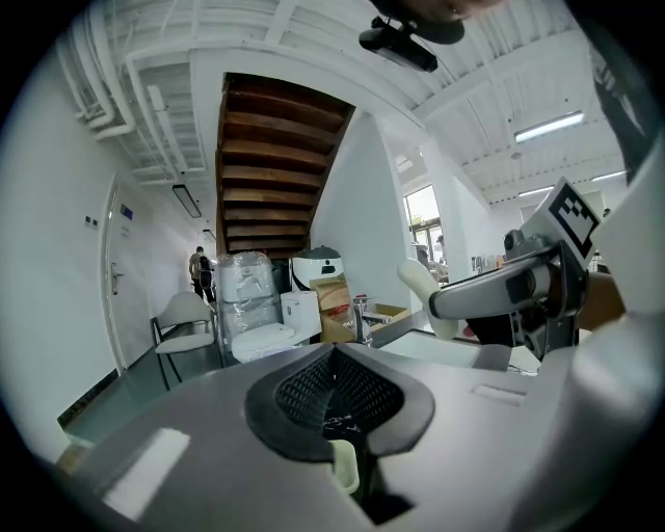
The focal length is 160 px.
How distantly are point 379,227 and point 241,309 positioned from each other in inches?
55.96

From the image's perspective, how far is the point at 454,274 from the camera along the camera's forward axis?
1539 mm

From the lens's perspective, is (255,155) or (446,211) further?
(446,211)

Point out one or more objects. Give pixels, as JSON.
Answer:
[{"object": "held soap", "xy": [422, 287]}]

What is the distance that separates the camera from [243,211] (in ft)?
5.943

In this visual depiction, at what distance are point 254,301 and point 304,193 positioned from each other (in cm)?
153.0

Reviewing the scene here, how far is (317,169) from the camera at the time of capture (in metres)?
1.758

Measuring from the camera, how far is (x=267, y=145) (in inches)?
52.29

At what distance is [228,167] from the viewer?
1323 mm

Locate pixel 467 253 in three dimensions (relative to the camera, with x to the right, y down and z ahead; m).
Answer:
(1.452, -0.148, 1.410)

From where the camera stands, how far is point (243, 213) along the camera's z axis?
1814mm

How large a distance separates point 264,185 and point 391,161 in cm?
142.0

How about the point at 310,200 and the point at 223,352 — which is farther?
the point at 310,200

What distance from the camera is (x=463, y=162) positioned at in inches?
88.21

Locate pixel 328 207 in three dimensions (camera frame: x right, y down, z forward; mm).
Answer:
(-64, -763, 1943)

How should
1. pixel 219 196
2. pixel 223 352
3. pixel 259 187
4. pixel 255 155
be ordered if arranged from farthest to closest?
pixel 259 187, pixel 219 196, pixel 255 155, pixel 223 352

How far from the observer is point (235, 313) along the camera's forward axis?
1204mm

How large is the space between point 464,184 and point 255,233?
14.060 feet
